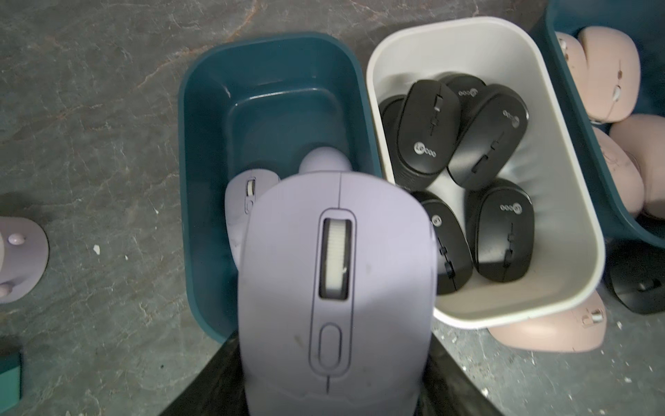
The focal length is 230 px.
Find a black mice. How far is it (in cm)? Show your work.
Pixel: (495, 116)
Edges: (461, 123), (512, 154)
Size in the image = √((512 - 461)² + (154 - 123)²) = 60 px
Actual size ≈ 5.6 cm
Depth = focal length · actual size / size in the image = 230 · 5.6 / 60 = 21.5 cm
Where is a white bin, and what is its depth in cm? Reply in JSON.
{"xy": [481, 46], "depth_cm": 23.5}
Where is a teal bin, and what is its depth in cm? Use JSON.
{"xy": [273, 98], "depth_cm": 26.7}
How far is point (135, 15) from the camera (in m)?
0.295
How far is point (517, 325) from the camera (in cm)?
21.1
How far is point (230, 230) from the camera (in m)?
0.219
